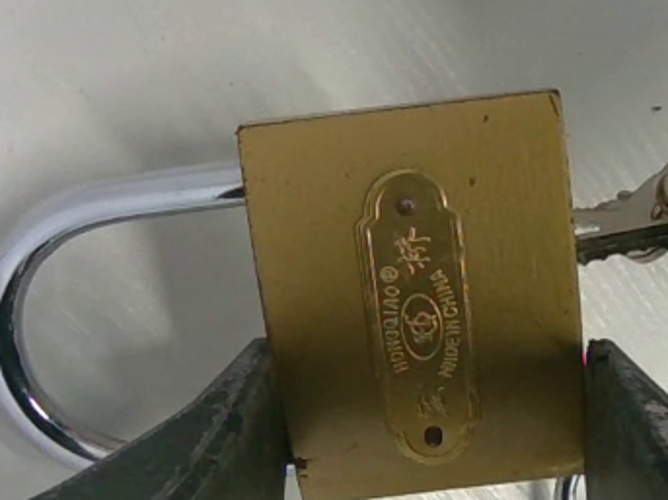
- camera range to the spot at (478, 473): 0.139 m.
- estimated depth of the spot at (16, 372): 0.155 m.
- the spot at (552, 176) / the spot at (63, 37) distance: 0.090 m.
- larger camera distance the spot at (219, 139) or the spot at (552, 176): The spot at (219, 139).
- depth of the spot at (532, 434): 0.136 m.
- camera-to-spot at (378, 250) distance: 0.130 m.
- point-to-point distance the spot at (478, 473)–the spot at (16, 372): 0.082 m.
